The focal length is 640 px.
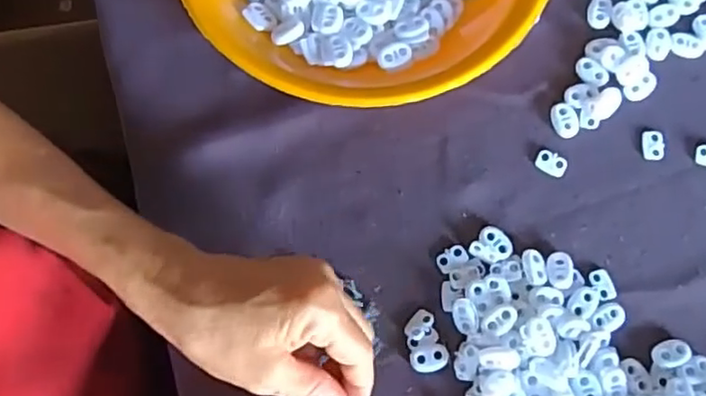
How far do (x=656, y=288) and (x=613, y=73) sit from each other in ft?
0.459

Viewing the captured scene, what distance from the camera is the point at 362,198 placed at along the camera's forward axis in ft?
1.324

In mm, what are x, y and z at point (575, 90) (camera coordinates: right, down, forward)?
(145, -70, 415)

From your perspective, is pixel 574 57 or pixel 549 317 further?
pixel 574 57

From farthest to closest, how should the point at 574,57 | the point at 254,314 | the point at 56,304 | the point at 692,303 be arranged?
the point at 574,57
the point at 692,303
the point at 56,304
the point at 254,314

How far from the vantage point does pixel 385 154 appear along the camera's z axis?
0.407 m

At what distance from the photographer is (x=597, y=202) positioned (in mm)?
402

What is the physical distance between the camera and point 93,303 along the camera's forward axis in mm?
365

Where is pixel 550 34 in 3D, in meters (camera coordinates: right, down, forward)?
(0.132, -0.109, 0.425)

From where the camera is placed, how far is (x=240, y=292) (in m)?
0.296

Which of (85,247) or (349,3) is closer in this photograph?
(85,247)

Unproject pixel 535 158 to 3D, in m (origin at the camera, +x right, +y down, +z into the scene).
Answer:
(0.116, -0.025, 0.408)

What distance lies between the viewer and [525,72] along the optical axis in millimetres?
419

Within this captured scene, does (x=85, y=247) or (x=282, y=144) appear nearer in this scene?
(x=85, y=247)

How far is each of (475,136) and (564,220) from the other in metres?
0.077

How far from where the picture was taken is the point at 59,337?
13.37 inches

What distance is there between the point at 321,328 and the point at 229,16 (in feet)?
0.716

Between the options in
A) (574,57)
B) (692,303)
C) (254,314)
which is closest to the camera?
(254,314)

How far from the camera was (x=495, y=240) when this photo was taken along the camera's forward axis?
391mm

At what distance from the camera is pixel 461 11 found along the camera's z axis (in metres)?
0.418

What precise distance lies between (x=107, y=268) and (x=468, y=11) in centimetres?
27.2

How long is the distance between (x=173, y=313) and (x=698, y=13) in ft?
1.276

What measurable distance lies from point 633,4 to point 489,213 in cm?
17.7
